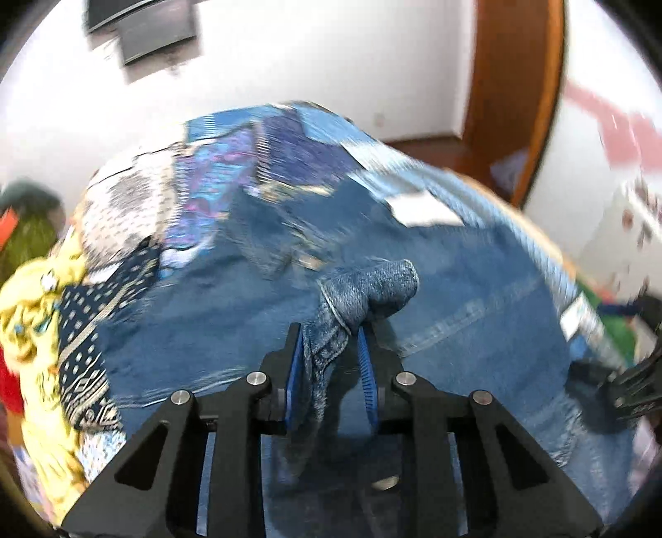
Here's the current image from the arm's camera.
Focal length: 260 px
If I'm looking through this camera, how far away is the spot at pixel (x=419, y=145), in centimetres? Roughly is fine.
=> ~184 centimetres
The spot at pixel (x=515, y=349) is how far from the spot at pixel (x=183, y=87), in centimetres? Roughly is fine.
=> ~148 centimetres
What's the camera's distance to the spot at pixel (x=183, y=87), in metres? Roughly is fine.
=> ~0.87 metres
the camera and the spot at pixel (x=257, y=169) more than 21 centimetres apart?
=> Yes
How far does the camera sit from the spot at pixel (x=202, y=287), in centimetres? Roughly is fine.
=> ~23 centimetres
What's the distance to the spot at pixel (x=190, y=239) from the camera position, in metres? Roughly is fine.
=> ~0.35 metres
